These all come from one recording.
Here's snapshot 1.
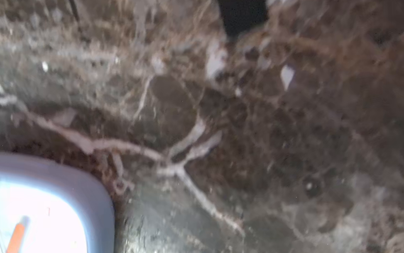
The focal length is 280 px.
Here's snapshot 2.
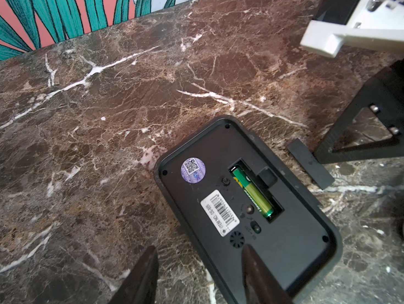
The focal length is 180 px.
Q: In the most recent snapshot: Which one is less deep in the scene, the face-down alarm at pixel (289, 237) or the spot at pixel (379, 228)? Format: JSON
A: {"value": "face-down alarm at pixel (289, 237)"}
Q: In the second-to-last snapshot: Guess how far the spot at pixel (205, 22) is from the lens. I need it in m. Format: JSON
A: {"value_m": 0.131}
